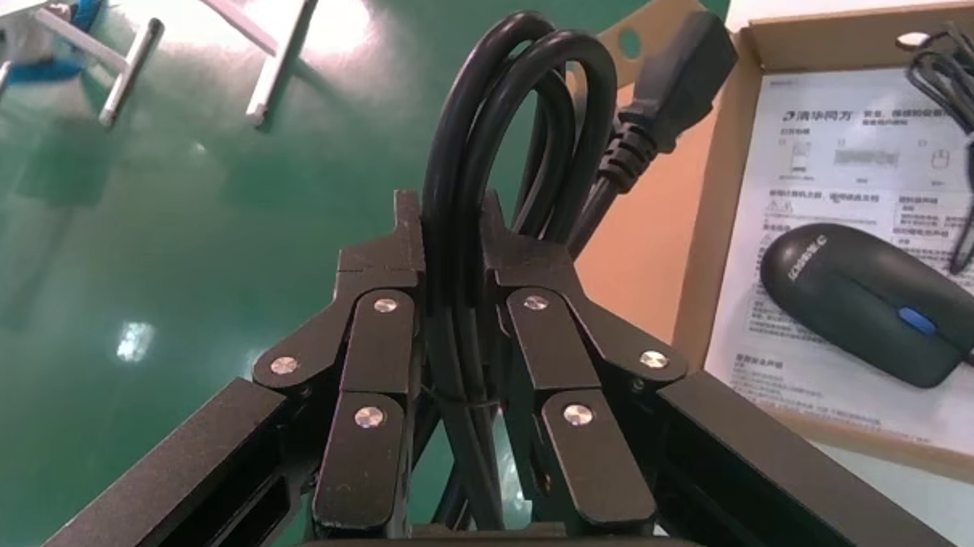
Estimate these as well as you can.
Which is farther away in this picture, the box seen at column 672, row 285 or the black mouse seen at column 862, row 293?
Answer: box
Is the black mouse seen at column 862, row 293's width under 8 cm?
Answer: yes
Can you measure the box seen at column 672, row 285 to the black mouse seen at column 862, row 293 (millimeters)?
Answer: 98
